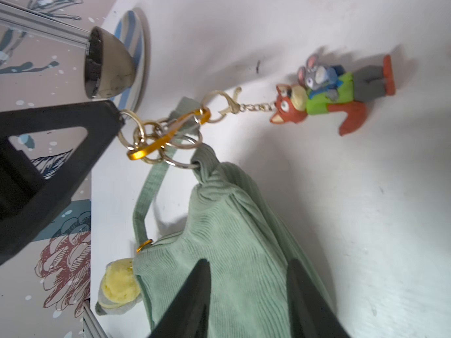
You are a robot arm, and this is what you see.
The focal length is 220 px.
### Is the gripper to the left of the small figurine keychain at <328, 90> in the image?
yep

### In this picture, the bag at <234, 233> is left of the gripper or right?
left

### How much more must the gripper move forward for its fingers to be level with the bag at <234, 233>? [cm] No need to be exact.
6 cm

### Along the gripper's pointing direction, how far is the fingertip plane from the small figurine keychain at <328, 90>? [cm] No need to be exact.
8 cm

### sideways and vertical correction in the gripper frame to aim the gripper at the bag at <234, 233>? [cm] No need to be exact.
left 1 cm, then down 4 cm

